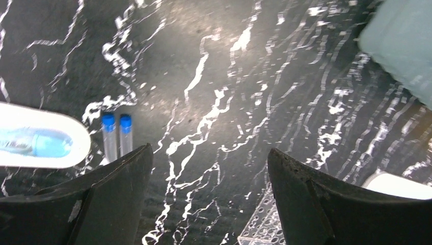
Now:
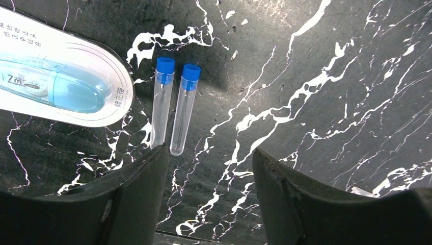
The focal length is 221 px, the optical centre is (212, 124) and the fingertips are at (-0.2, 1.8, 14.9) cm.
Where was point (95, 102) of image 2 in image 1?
[64, 150]
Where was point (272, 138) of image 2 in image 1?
[195, 156]
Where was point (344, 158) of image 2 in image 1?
[254, 162]
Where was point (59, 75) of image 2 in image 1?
[39, 137]
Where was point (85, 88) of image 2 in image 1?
[57, 142]
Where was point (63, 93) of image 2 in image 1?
[42, 147]
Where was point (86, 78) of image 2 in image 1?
[57, 136]
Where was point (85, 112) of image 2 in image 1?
[58, 157]
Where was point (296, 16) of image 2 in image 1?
[184, 79]
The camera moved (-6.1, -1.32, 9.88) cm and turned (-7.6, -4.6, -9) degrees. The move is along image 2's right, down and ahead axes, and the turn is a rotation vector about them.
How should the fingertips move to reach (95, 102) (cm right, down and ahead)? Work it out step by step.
Same point in image 1: (64, 150)
Lens distortion: small
Corrected for the turn = (64, 150) rotated by (7.6, 4.6, 9) degrees = (89, 99)
Disparity in x = 89 - 95 = -6 px, too small to triangulate
Estimated depth ≈ 15.4 cm
Right of the camera = (x - centre x) * depth / focal length = (95 - 212) * 15.4 / 221 = -8.2 cm
Down from the camera = (y - centre y) * depth / focal length = (102 - 124) * 15.4 / 221 = -1.5 cm
Offset = (right, down, depth) - fingertips = (-8.2, -1.5, 15.4) - (-0.2, 1.8, 14.9) = (-8.0, -3.3, 0.5) cm
Is that point where the fingertips would close? no
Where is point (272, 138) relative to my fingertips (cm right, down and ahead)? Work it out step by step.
Same point in image 1: (195, 156)
Lens distortion: small
Corrected for the turn = (195, 156) rotated by (7.6, 4.6, 9) degrees = (210, 125)
Disparity in x = 210 - 272 = -62 px
Pixels from centre = 210 - 212 = -2 px
Depth = (focal length * move right - pixels from centre * move ahead) / disparity = (221 * (-6.1) - (-2) * 9.88) / (-62) = (-1348.1 - (-19.76)) / (-62) = -1328.34 / (-62) = 21.4 cm
Right of the camera = (x - centre x) * depth / focal length = (272 - 212) * 21.4 / 221 = 5.8 cm
Down from the camera = (y - centre y) * depth / focal length = (138 - 124) * 21.4 / 221 = 1.4 cm
Offset = (right, down, depth) - fingertips = (5.8, 1.4, 21.4) - (-0.2, 1.8, 14.9) = (6.0, -0.4, 6.5) cm
Is that point where the fingertips would close? no
